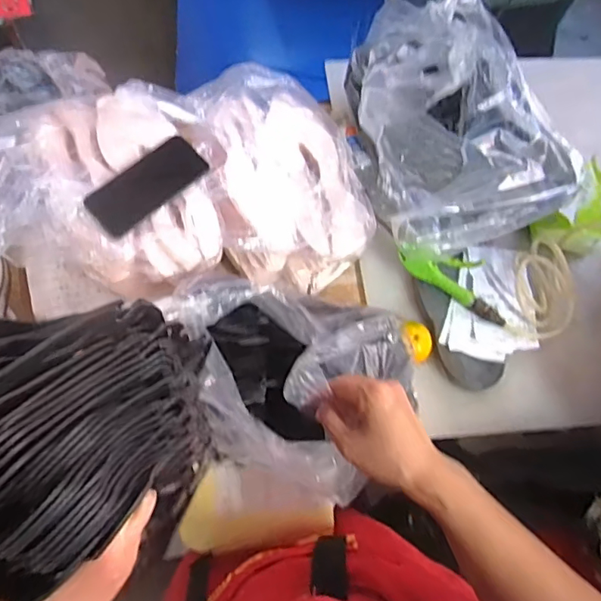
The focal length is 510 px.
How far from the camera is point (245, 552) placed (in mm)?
715

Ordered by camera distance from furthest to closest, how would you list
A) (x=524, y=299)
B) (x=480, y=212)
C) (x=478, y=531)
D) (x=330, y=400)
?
(x=524, y=299)
(x=480, y=212)
(x=330, y=400)
(x=478, y=531)

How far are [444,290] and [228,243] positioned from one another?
316 millimetres

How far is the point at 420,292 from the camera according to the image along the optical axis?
0.764m

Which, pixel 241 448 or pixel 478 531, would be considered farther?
pixel 241 448

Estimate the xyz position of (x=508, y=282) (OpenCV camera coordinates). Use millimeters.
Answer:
(303, -32, 772)

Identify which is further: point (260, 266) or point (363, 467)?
point (260, 266)

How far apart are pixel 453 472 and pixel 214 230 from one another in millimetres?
415

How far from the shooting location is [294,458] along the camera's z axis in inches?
23.65

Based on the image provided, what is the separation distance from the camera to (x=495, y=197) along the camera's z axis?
66.6cm

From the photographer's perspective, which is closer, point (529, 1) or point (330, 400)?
point (330, 400)

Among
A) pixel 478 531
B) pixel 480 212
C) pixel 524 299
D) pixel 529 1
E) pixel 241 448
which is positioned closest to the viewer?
pixel 478 531

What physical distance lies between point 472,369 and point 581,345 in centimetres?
18.3

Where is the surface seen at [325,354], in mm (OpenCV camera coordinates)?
(23, 50, 524)

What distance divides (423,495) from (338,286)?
16.20 inches

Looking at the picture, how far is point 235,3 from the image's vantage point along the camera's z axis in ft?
4.731

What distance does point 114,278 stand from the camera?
67.1 centimetres

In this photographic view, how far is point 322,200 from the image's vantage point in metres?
0.704

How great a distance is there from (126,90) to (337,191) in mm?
330

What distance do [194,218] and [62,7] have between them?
1.782m

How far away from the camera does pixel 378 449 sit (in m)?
0.440

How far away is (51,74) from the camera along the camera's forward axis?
4.937 feet

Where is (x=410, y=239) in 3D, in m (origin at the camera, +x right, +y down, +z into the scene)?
(0.136, -0.080, 0.637)
